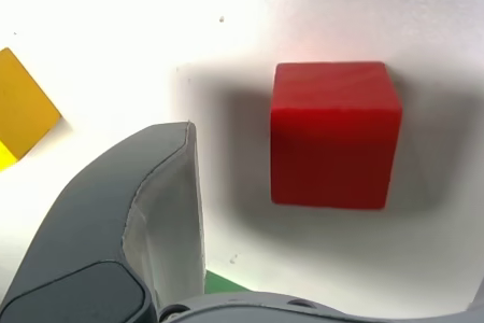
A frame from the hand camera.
Which side edge of the image is the matte red cube at x=336, y=113 not close to, left or right? Format: JSON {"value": "left"}
Suppose someone pokes the matte red cube at x=336, y=113 so it slides left in the picture; does it go away from the centre or toward the centre of the frame? Format: JSON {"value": "toward the centre"}
